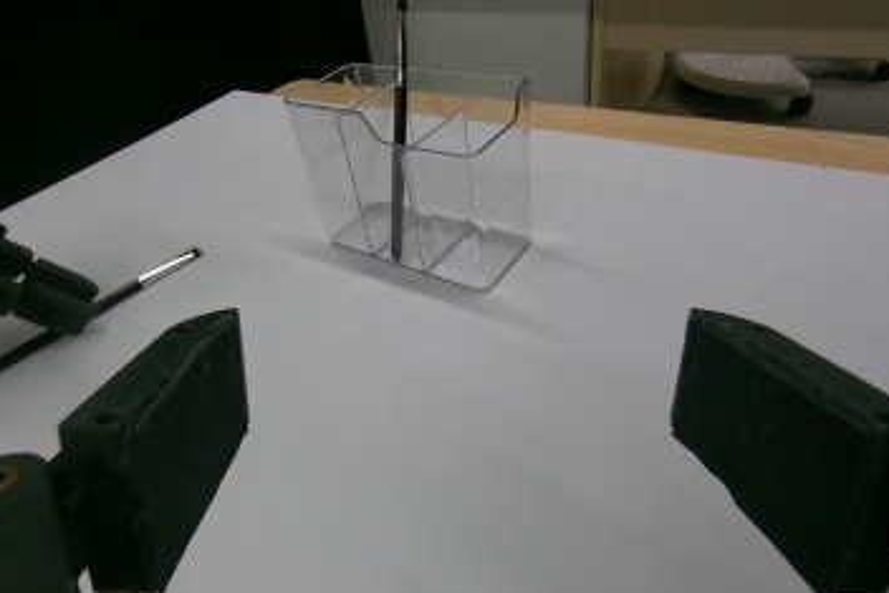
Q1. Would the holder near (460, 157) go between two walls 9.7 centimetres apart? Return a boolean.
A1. false

